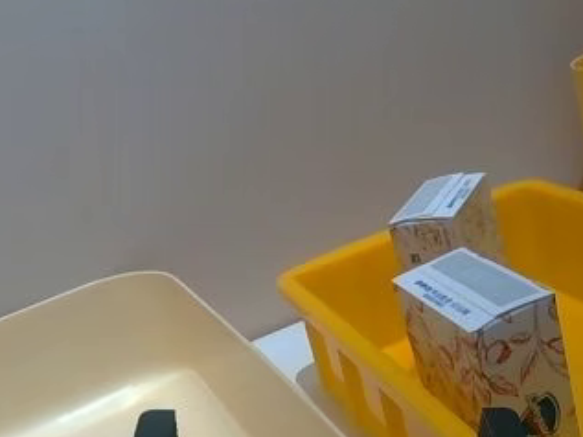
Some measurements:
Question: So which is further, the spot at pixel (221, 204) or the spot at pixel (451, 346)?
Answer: The farther one is the spot at pixel (221, 204).

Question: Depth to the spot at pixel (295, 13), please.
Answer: It's about 0.471 m away.

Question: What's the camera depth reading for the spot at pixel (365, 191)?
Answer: It's about 0.517 m away.

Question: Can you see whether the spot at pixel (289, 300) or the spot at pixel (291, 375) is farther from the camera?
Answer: The spot at pixel (291, 375) is deeper.

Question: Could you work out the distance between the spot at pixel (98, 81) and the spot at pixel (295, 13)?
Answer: My estimate is 0.130 m.

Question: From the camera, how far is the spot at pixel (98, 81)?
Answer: 0.439 m, roughly.

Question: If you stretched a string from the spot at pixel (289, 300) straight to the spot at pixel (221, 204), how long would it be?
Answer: Straight line: 0.116 m.

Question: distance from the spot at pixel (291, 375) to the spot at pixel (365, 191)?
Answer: approx 0.143 m

